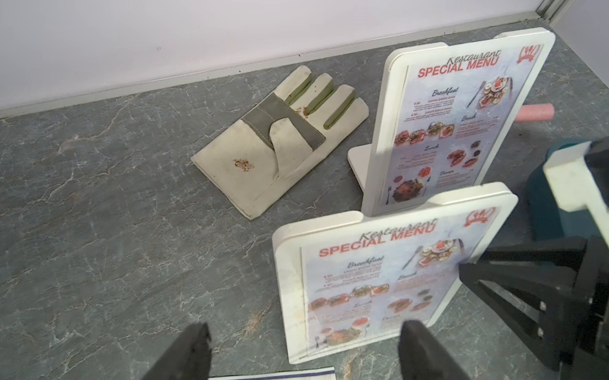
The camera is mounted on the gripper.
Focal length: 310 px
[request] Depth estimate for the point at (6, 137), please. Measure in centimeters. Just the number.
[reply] 44
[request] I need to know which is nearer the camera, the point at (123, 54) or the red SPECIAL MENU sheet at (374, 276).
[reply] red SPECIAL MENU sheet at (374, 276)
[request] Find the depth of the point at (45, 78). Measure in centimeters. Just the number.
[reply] 46
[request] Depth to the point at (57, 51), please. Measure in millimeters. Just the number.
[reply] 434
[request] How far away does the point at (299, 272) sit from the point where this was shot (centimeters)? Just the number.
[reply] 22
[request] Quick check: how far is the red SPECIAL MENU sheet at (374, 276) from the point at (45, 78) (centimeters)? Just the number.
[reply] 55
